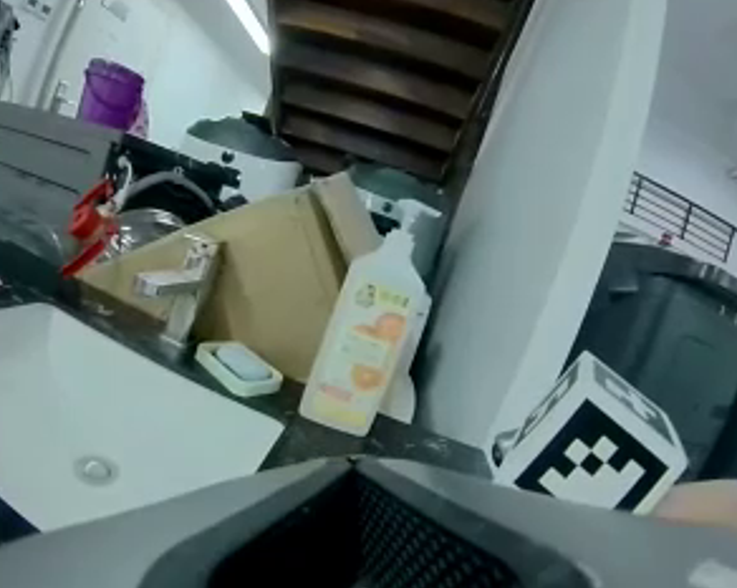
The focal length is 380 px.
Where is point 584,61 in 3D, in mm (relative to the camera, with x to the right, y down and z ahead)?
(626, -666, 910)

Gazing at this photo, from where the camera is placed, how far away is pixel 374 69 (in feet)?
6.590

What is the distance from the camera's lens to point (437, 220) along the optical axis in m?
1.663

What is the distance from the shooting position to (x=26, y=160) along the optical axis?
2.419 feet

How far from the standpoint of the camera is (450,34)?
1.695m

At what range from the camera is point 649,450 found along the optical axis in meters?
0.141

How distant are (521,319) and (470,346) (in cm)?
34.5

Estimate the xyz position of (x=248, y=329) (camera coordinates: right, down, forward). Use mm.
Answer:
(-191, 57, 592)

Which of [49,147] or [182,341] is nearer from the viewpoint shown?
[182,341]

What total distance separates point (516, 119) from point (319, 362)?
1639mm

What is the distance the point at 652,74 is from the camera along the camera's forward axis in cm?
67.8

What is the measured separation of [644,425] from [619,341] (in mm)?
888

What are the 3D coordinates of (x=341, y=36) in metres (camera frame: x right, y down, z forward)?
(-0.137, -1.375, 1.789)

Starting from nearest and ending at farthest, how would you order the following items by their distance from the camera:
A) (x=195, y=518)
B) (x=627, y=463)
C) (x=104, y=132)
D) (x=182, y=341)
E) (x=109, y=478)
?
1. (x=195, y=518)
2. (x=627, y=463)
3. (x=109, y=478)
4. (x=182, y=341)
5. (x=104, y=132)

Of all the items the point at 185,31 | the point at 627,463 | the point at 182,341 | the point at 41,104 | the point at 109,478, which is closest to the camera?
the point at 627,463

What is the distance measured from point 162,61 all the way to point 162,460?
3504 millimetres

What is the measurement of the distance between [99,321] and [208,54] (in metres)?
3.751

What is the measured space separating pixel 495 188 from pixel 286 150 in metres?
0.944

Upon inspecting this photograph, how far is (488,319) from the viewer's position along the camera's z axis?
1.134m

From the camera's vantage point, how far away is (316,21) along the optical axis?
5.784 ft

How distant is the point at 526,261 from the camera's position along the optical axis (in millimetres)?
973

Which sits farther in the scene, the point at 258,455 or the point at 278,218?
the point at 278,218
